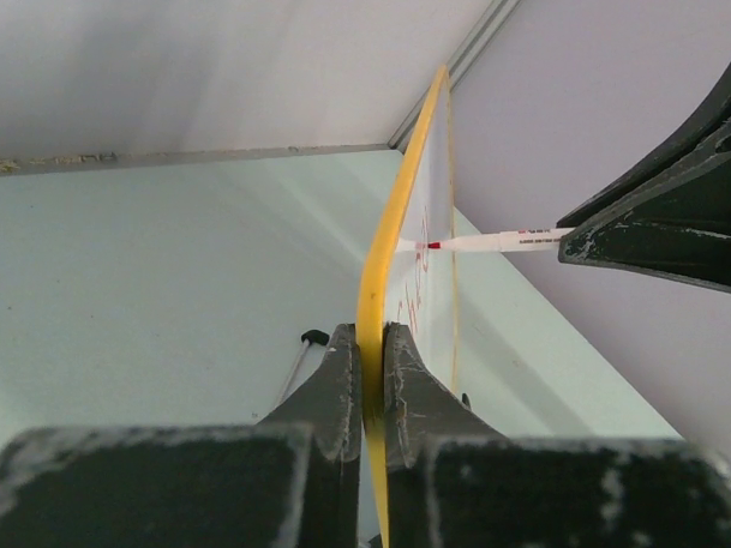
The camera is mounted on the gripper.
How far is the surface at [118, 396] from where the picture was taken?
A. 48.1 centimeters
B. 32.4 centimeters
B. 32.4 centimeters
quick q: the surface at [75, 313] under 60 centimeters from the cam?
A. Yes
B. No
A. Yes
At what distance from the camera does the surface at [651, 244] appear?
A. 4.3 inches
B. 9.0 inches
B. 9.0 inches
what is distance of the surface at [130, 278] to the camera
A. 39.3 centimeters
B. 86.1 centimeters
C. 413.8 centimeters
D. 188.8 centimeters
A. 39.3 centimeters
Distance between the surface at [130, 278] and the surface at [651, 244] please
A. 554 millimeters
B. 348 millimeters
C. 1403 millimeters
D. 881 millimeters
B. 348 millimeters
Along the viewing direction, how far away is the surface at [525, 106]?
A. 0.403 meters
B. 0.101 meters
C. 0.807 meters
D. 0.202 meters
C. 0.807 meters
